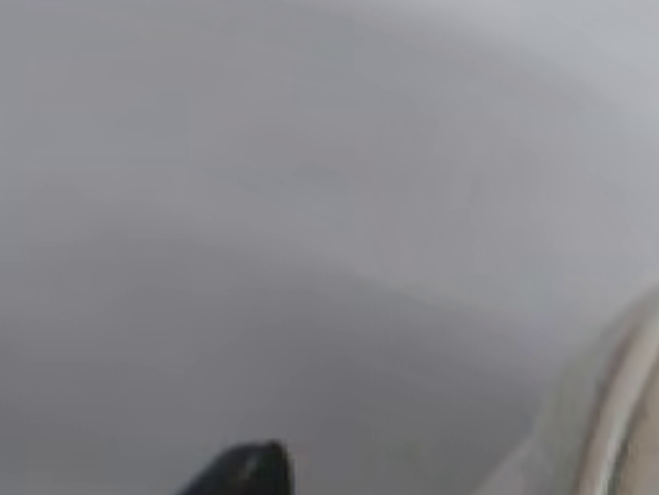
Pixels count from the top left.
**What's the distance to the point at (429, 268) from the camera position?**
Around 30.8cm.

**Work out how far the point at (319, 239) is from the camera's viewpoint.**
Looks like 30.9cm.

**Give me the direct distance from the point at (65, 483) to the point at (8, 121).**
Around 9.0cm.

